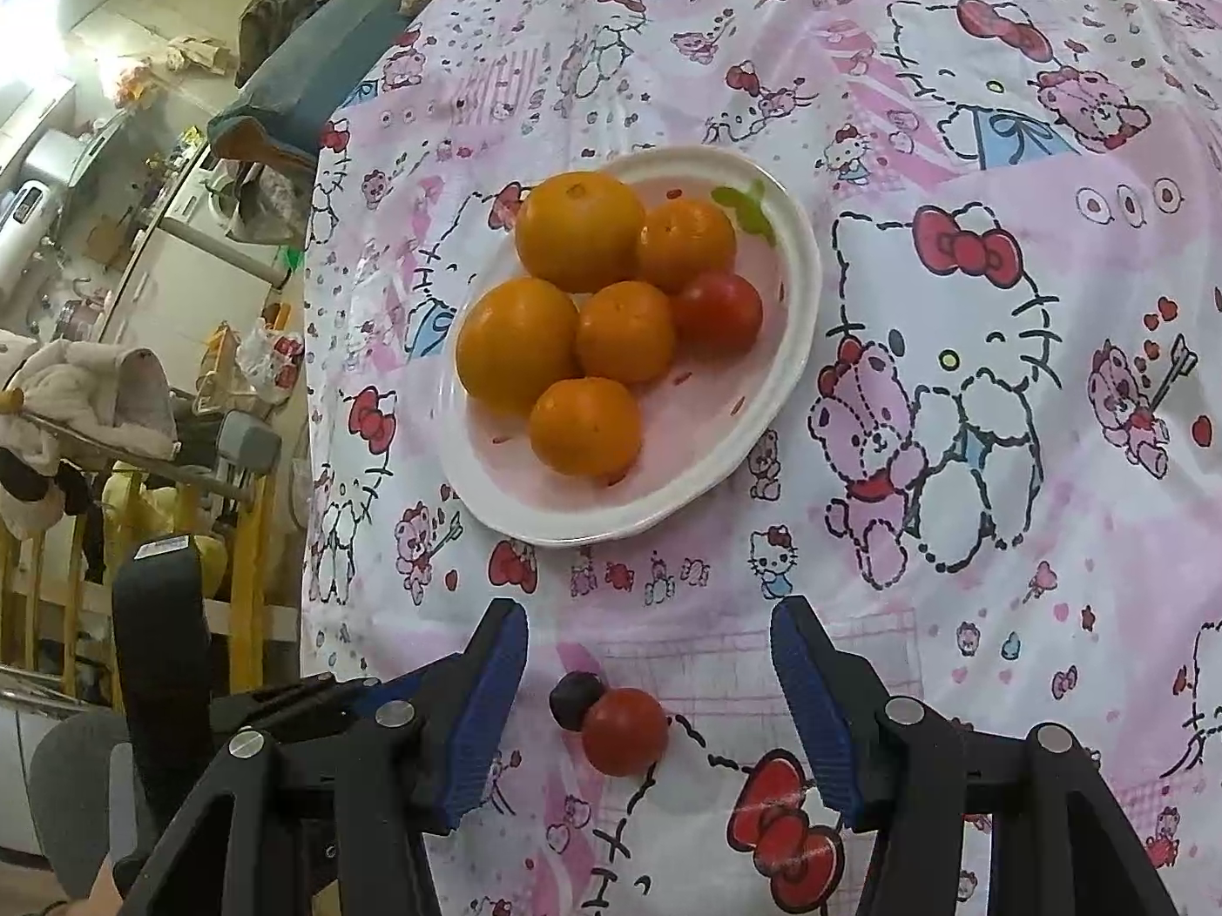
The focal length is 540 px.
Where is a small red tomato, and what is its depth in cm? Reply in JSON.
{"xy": [719, 312], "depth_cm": 18.9}
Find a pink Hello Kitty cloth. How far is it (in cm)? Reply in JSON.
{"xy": [1058, 473], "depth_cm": 13.4}
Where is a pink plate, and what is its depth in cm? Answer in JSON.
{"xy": [710, 410], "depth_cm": 20.5}
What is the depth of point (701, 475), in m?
0.177
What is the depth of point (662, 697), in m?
0.186
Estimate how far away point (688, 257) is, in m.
0.202
